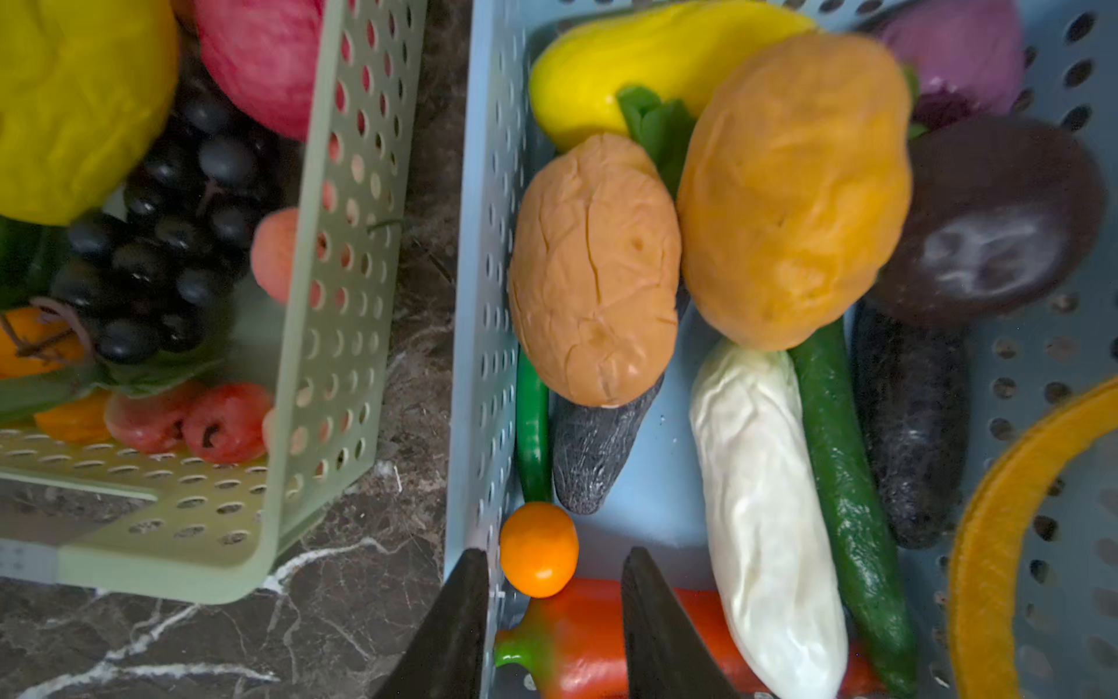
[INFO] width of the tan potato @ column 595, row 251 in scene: 5.6 cm
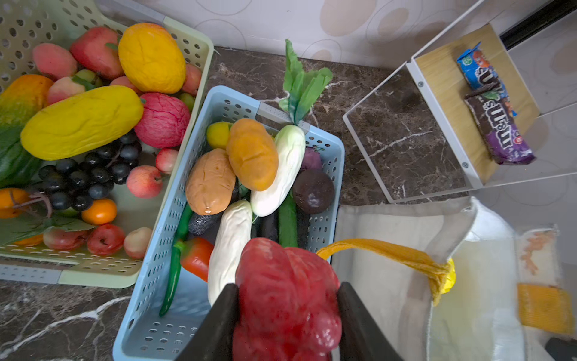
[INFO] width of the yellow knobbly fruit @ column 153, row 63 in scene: 6.9 cm
